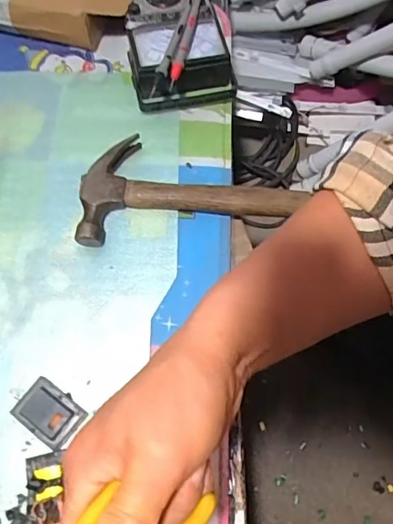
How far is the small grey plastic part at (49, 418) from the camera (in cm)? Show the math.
Endpoints: (26, 392), (74, 434)
Physical size ≈ 5.8 cm
Size in the image = √((74 − 26)² + (434 − 392)²) = 64 px
Focal length ≈ 490 px
Distance = focal length × physical size ÷ size in the image = 490 × 5.8 ÷ 64 = 44.4 cm
